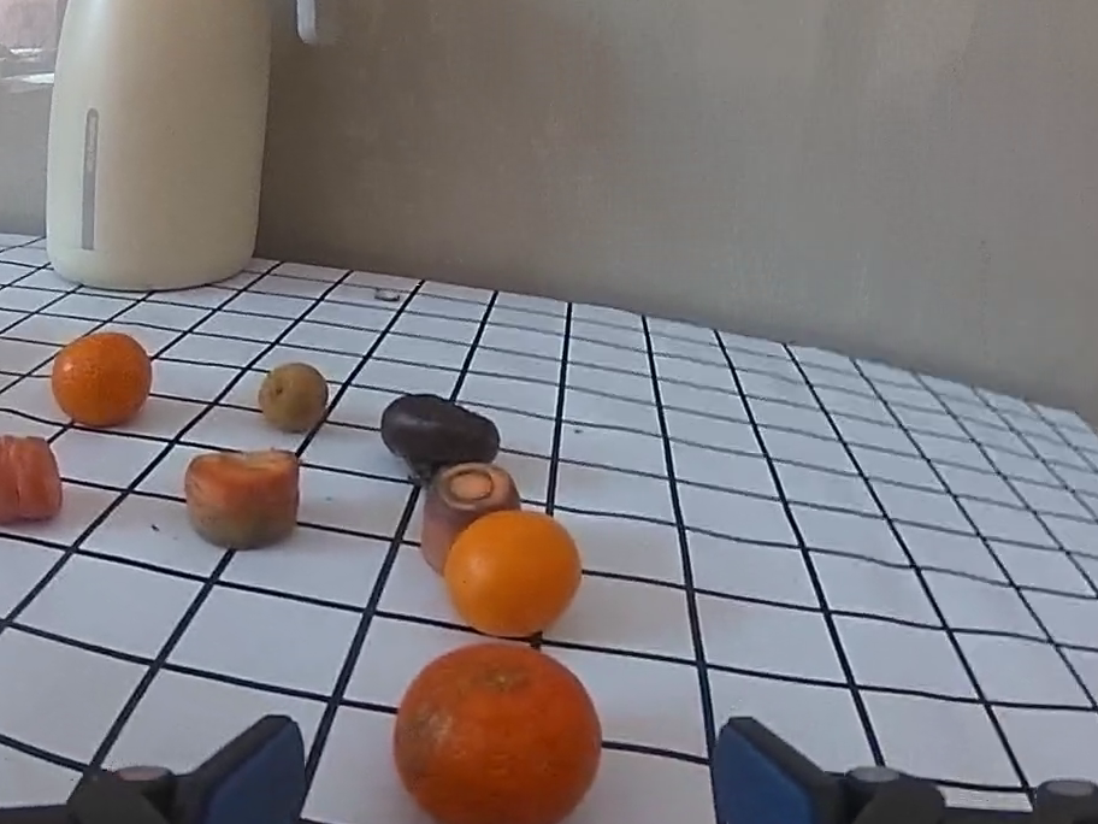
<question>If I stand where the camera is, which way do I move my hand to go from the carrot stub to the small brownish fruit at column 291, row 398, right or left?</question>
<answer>Left</answer>
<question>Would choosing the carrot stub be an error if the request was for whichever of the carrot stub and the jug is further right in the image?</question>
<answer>No</answer>
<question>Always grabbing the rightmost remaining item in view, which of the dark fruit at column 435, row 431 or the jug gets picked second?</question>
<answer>The jug</answer>
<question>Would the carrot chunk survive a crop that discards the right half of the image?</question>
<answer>Yes</answer>
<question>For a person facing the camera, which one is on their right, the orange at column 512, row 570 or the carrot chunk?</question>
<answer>The carrot chunk</answer>
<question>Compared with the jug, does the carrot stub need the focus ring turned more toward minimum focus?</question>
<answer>Yes</answer>
